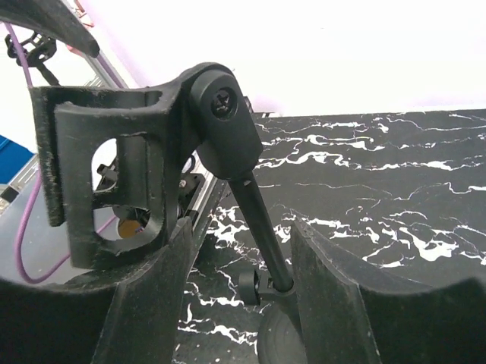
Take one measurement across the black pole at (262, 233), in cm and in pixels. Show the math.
Physical span ≈ 1.1 cm
Edges: (253, 238), (273, 229)
Span in pixels = sqrt((273 - 253)^2 + (238 - 229)^2) = 22 px
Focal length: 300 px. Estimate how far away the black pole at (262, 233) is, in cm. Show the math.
Depth = focal length * physical span / span in pixels = 300 * 1.1 / 22 = 15.0 cm
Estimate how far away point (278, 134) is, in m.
0.532
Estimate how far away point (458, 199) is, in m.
0.354
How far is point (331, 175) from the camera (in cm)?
43.7
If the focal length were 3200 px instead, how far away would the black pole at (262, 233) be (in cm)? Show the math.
Depth = focal length * physical span / span in pixels = 3200 * 1.1 / 22 = 160.0 cm
